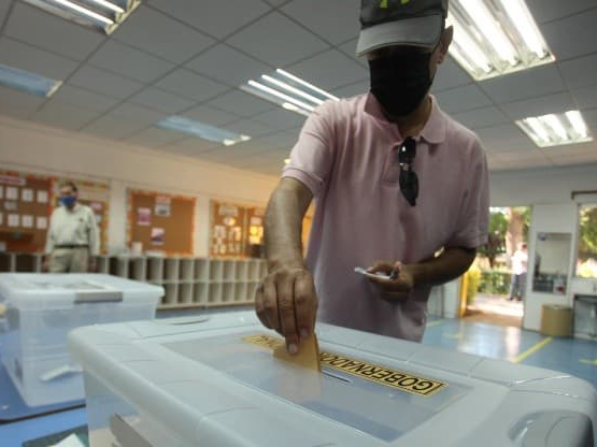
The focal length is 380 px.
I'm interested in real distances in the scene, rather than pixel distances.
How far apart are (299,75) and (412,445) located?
333cm

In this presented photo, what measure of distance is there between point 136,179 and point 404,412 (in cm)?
642

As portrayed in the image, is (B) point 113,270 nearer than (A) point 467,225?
No

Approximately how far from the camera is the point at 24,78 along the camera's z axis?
380 cm

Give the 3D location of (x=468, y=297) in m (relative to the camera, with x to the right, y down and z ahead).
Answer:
(3.58, 1.55, 8.04)

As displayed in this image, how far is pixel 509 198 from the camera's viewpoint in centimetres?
671

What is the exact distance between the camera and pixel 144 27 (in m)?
2.63

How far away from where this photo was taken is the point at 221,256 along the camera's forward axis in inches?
290

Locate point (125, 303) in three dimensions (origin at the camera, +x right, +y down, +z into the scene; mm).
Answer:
(-528, 244, 1130)

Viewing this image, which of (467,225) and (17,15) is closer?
(467,225)

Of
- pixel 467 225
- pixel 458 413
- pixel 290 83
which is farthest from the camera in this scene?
pixel 290 83

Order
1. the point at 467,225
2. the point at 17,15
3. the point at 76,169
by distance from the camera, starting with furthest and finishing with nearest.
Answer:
the point at 76,169 > the point at 17,15 > the point at 467,225

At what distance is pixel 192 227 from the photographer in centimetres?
689

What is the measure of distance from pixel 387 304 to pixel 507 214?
8.21 meters

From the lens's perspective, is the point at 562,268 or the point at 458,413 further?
the point at 562,268

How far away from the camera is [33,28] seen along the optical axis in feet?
8.80

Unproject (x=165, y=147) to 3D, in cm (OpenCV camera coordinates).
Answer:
(-217, -123, 604)

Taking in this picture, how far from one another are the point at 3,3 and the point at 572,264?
24.8 feet

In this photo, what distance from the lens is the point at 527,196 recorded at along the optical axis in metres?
6.52

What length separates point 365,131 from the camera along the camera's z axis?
0.89 metres

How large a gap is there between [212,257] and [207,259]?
36cm

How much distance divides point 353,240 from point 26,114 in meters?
5.42

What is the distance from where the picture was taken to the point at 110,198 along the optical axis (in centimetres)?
586
